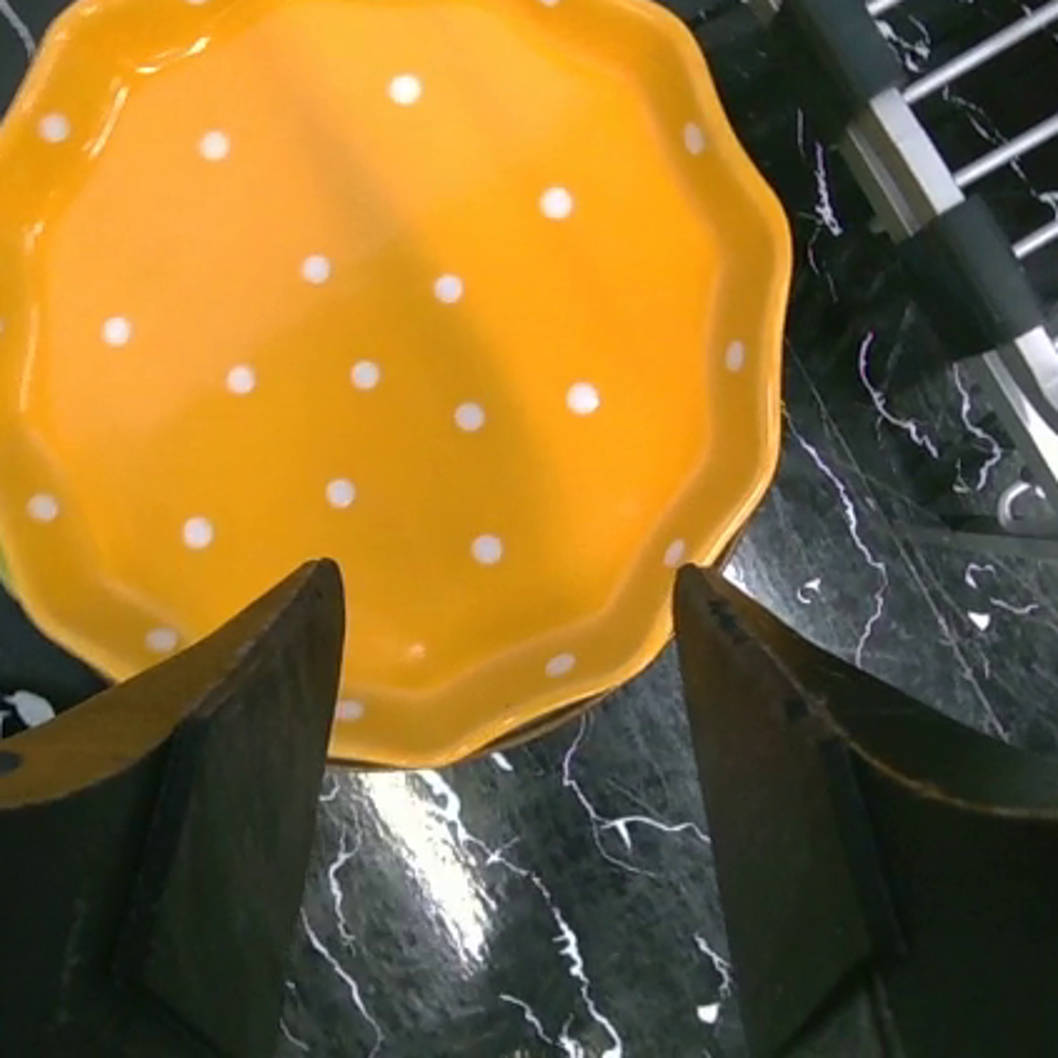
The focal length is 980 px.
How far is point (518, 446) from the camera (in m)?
0.23
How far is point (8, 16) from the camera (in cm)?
28.5
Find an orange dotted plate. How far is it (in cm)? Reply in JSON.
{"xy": [371, 246], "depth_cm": 23.1}
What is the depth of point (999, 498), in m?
0.28
